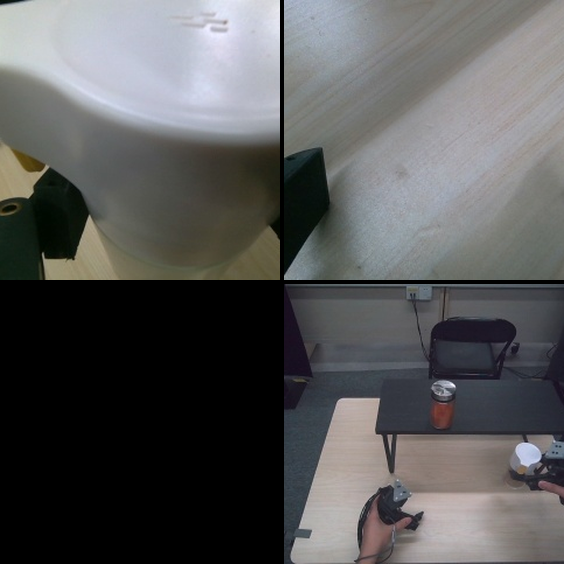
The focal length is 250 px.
farther from camera: the point at column 79, row 253 or the point at column 51, row 237? Answer: point at column 79, row 253
is the point at column 0, row 181 more distant from the lens than the point at column 54, row 200
Return a boolean. Answer: true
The point at column 0, row 181 and the point at column 79, row 253: distance (cm)? Answer: 13.1
Tell me how far it is between the point at column 51, row 237 and the point at column 54, row 200. [cm] Answer: 1.2
